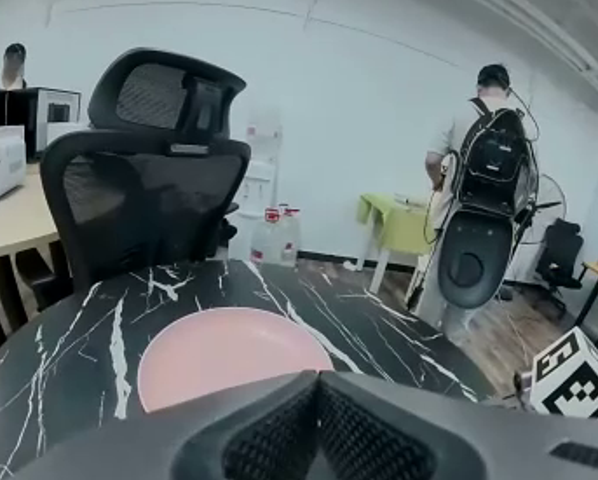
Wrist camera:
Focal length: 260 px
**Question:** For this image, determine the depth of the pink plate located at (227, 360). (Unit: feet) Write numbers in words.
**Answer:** One foot.

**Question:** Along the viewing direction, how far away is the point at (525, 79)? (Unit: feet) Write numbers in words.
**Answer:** Six feet.

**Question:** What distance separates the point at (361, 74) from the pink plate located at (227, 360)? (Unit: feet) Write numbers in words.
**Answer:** Eight feet.

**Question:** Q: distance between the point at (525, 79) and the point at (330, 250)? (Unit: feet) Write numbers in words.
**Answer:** Nine feet.

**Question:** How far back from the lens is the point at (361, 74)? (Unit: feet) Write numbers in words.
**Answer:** Seven feet.

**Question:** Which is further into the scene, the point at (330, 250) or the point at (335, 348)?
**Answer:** The point at (330, 250).

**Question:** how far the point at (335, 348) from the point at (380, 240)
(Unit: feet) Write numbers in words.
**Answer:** Five feet.

